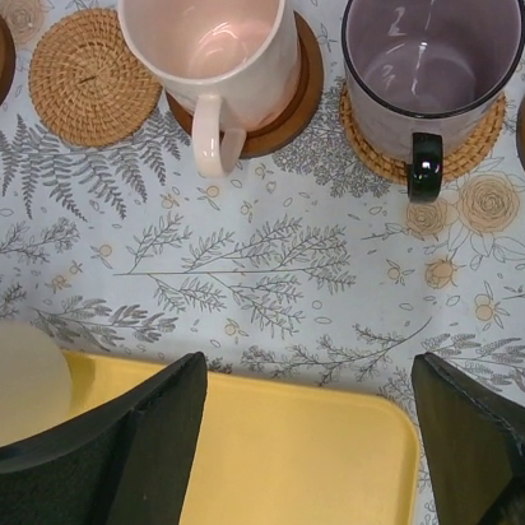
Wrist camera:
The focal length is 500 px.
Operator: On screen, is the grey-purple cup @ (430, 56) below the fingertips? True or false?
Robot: False.
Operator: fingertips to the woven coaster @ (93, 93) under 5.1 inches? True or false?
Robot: False
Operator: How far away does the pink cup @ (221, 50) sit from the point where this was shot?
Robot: Close to 12.8 inches.
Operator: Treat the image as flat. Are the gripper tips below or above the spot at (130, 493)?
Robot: The gripper tips appear above the spot at (130, 493) in the image.
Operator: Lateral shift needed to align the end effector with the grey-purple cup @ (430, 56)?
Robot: It comes to 3.0 inches to the right.
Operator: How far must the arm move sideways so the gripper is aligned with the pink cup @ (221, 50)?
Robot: My estimate is 2.4 inches to the left.
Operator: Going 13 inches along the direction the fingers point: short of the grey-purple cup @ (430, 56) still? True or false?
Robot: False
